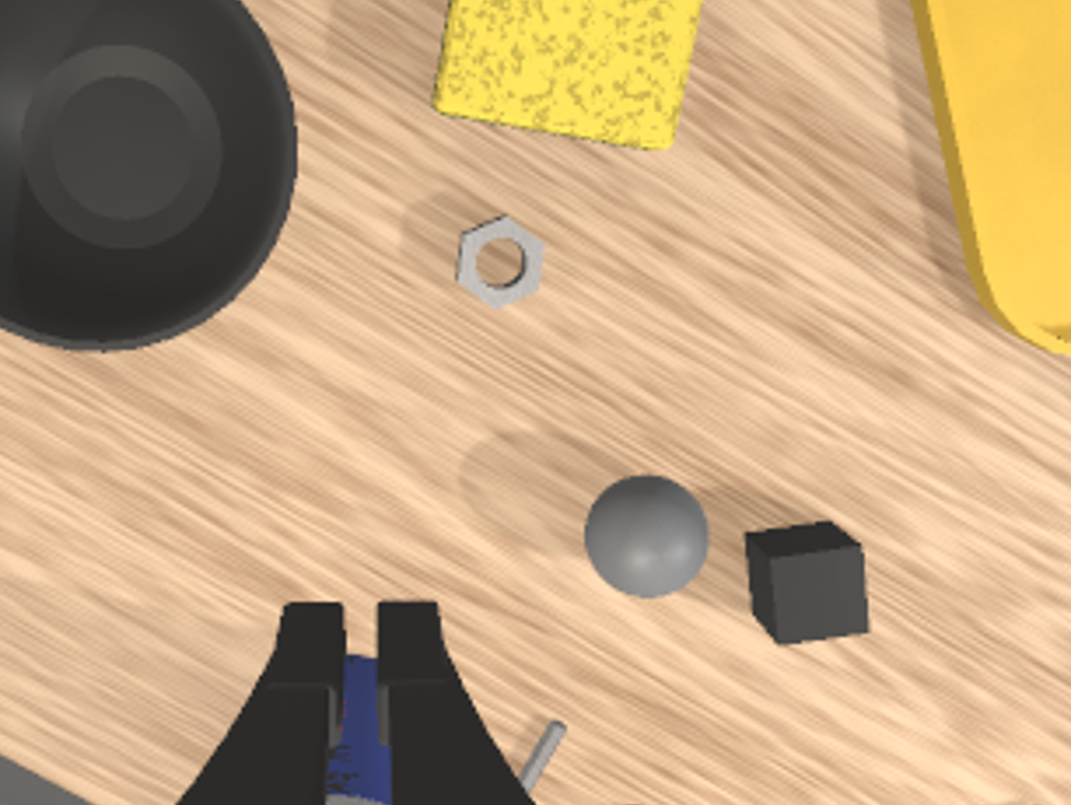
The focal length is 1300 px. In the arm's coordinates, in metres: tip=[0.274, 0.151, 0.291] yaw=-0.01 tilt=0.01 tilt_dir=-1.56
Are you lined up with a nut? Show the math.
Nut: pixel (519, 281)
Going straight down, the gripper lands at: (366, 343)
Gap right in the picture ~ 0.049 m
Gap up in the picture ~ 0.021 m
Picture right, in the arm's axes = (cos(yaw), sin(yaw)) = (cos(-0.01), sin(-0.01)) = (1.000, -0.010)
Picture up, in the arm's axes = (-sin(yaw), cos(yaw)) = (0.010, 1.000)
Move = gap right * picture right + gap up * picture up = 0.049 * (1.000, -0.010) + 0.021 * (0.010, 1.000) = (0.049, 0.021) m
New position = tip + move = (0.274, 0.151) + (0.049, 0.021) = (0.323, 0.172) m
Distance to move = sqrt(0.049**2 + 0.021**2) = 0.053 m
Lined up (within 0.02 m)? 0.053 >= 0.02, so no
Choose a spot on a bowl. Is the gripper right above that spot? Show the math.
Bowl: pixel (89, 141)
Going straight down, the gripper lands at: (366, 343)
Gap right in the picture ~ -0.087 m
Gap up in the picture ~ 0.066 m
Picture right, in the arm's axes = (cos(yaw), sin(yaw)) = (cos(-0.01), sin(-0.01)) = (1.000, -0.010)
Picture up, in the arm's axes = (-sin(yaw), cos(yaw)) = (0.010, 1.000)
Move = gap right * picture right + gap up * picture up = -0.087 * (1.000, -0.010) + 0.066 * (0.010, 1.000) = (-0.086, 0.067) m
New position = tip + move = (0.274, 0.151) + (-0.086, 0.067) = (0.188, 0.218) m
Distance to move = sqrt((-0.086)**2 + 0.067**2) = 0.109 m
Lined up (within 0.02 m)? 0.109 >= 0.02, so no
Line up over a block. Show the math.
Block: pixel (806, 582)
Going straight down, the gripper lands at: (366, 343)
Gap right in the picture ~ 0.140 m
Gap up in the picture ~ -0.075 m
Picture right, in the arm's axes = (cos(yaw), sin(yaw)) = (cos(-0.01), sin(-0.01)) = (1.000, -0.010)
Picture up, in the arm's axes = (-sin(yaw), cos(yaw)) = (0.010, 1.000)
Move = gap right * picture right + gap up * picture up = 0.140 * (1.000, -0.010) + (-0.075) * (0.010, 1.000) = (0.139, -0.076) m
New position = tip + move = (0.274, 0.151) + (0.139, -0.076) = (0.413, 0.075) m
Distance to move = sqrt(0.139**2 + (-0.076)**2) = 0.158 m
Lined up before moving (within 0.02 m)? 0.158 >= 0.02, so no
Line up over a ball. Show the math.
Ball: pixel (645, 537)
Going straight down, the gripper lands at: (366, 343)
Gap right in the picture ~ 0.086 m
Gap up in the picture ~ -0.056 m
Picture right, in the arm's axes = (cos(yaw), sin(yaw)) = (cos(-0.01), sin(-0.01)) = (1.000, -0.010)
Picture up, in the arm's axes = (-sin(yaw), cos(yaw)) = (0.010, 1.000)
Move = gap right * picture right + gap up * picture up = 0.086 * (1.000, -0.010) + (-0.056) * (0.010, 1.000) = (0.085, -0.057) m
New position = tip + move = (0.274, 0.151) + (0.085, -0.057) = (0.359, 0.094) m
Distance to move = sqrt(0.085**2 + (-0.057)**2) = 0.102 m
Lined up before moving (within 0.02 m)? 0.102 >= 0.02, so no
